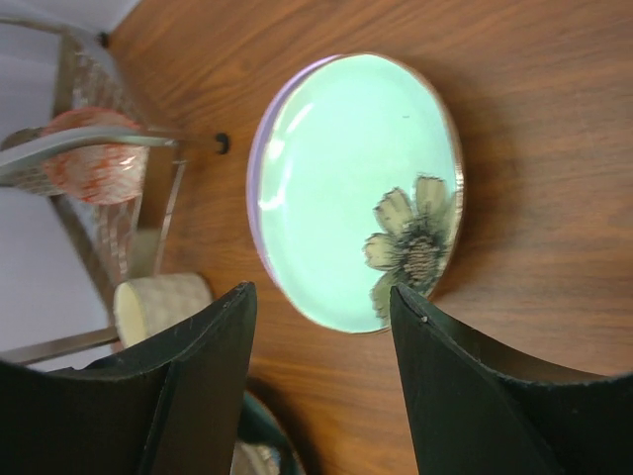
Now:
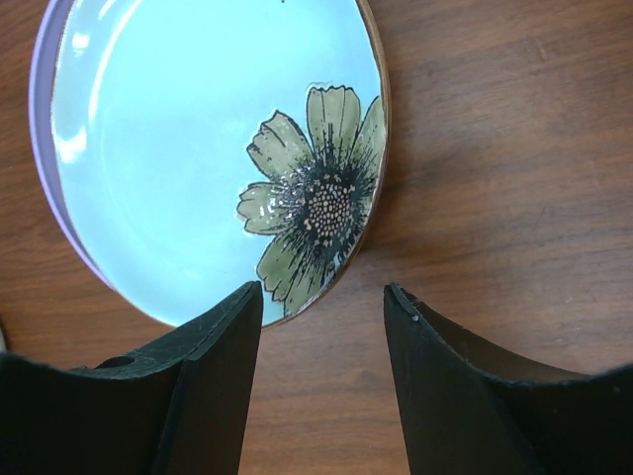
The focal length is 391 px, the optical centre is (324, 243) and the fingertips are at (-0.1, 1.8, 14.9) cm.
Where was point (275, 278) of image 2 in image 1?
[382, 301]
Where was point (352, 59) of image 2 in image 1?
[443, 162]
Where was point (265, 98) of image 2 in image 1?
[388, 177]
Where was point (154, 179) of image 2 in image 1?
[313, 221]
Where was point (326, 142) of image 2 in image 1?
[424, 214]
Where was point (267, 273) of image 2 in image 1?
[378, 296]
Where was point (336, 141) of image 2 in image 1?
[431, 214]
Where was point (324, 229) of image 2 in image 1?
[416, 274]
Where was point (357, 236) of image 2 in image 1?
[434, 282]
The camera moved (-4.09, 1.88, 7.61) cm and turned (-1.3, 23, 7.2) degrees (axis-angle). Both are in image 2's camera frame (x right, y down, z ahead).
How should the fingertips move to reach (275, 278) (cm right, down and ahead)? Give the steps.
Same point in image 1: (382, 301)
Lens distortion: small
With the camera's turn undone = (382, 301) rotated by (1.3, -23, -7.2) degrees = (229, 295)
Disparity in x = 229 - 275 = -46 px
Pixels from centre = 229 - 324 = -95 px
Depth = (focal length * move right - pixels from centre * move ahead) / disparity = (391 * (-4.09) - (-95) * 7.61) / (-46) = (-1599.19 - (-722.95)) / (-46) = -876.24 / (-46) = 19.0 cm
Right of the camera = (x - centre x) * depth / focal length = (275 - 324) * 19.0 / 391 = -2.4 cm
Down from the camera = (y - centre y) * depth / focal length = (278 - 243) * 19.0 / 391 = 1.7 cm
From the fingertips = (right, down, depth) - fingertips = (-2.4, 1.7, 19.0) - (-0.1, 1.8, 14.9) = (-2.3, -0.1, 4.1) cm
Between the fingers? no
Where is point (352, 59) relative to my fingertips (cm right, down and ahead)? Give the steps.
Same point in image 1: (443, 162)
Lens distortion: small
With the camera's turn undone = (443, 162) rotated by (1.3, -23, -7.2) degrees = (272, 151)
Disparity in y = 151 - 59 = 92 px
Pixels from centre = 151 - 243 = -92 px
Depth = (focal length * move down - pixels from centre * move ahead) / disparity = (391 * 1.88 - (-92) * 7.61) / 92 = (735.08 - (-700.12)) / 92 = 1435.2 / 92 = 15.6 cm
Right of the camera = (x - centre x) * depth / focal length = (352 - 324) * 15.6 / 391 = 1.1 cm
Down from the camera = (y - centre y) * depth / focal length = (59 - 243) * 15.6 / 391 = -7.3 cm
From the fingertips = (right, down, depth) - fingertips = (1.1, -7.3, 15.6) - (-0.1, 1.8, 14.9) = (1.2, -9.1, 0.7) cm
Between the fingers? no
